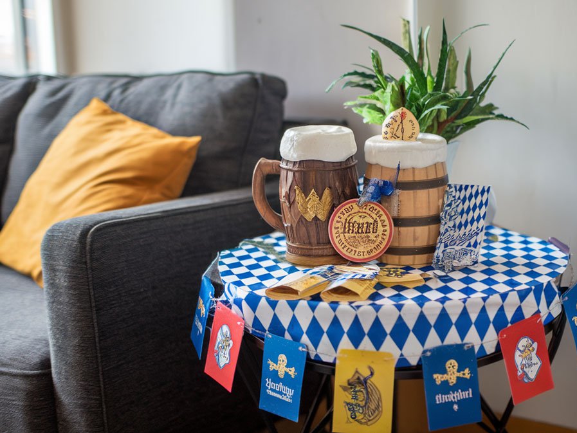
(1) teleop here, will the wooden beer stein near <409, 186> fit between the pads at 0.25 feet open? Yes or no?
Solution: no
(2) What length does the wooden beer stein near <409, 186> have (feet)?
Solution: 0.7 feet
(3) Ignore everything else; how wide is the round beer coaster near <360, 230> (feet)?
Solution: 0.3 feet
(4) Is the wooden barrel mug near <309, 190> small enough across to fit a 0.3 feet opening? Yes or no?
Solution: no
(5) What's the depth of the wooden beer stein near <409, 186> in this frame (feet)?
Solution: 4.0 feet
